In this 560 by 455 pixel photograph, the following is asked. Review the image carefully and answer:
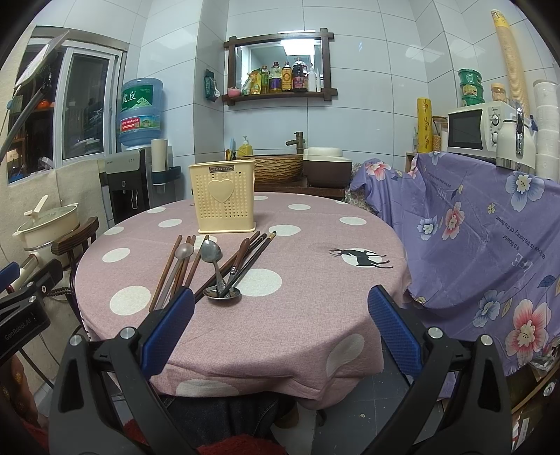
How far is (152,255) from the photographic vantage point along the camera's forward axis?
1.201 ft

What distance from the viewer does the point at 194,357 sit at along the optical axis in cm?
16.8

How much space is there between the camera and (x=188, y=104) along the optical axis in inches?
38.92

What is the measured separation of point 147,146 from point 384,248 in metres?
1.150

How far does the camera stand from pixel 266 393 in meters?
0.209

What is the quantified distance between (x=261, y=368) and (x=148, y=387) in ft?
0.519

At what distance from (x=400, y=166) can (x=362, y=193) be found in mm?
634

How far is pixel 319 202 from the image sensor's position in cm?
71.3

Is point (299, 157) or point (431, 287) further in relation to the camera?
point (299, 157)

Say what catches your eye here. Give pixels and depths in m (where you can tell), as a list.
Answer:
- sink counter [287,174]: 1.070 m
- cream perforated utensil holder [224,197]: 0.444 m
- purple flowered cloth [490,238]
- pink polka-dot cloth [315,280]: 0.299 m
- microwave [476,127]

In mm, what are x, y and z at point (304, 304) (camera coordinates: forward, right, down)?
(249, 29, 95)

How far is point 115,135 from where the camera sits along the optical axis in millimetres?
953

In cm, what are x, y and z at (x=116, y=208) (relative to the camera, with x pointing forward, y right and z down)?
(97.5, -94.5, -10.2)

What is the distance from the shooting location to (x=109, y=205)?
3.168 ft

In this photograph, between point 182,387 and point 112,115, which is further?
point 112,115

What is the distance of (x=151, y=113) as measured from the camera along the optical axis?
0.880 metres

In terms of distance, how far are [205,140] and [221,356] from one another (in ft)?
4.115

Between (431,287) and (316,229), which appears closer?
(316,229)
